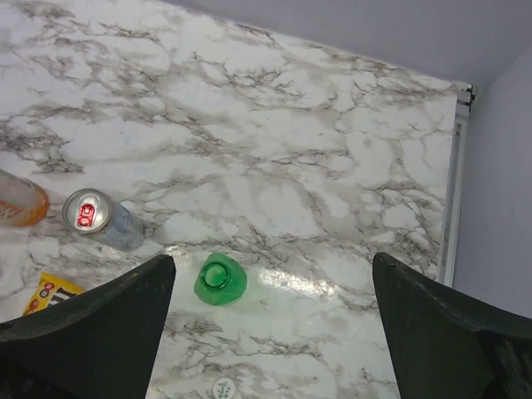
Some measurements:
In the camera image, the orange bottle near <24, 203> is absent from which side of the green bottle near <222, 279>: right or left?
right
Counting the orange bottle near <24, 203> and the green bottle near <222, 279>, how many lie further right in the image than the green bottle near <222, 279>: none or one?
none
If you swept your gaze across the photo from one side edge to the other, which edge, right or left, should you start from to reach the yellow candy packet near <54, 290> as early as possible?
left
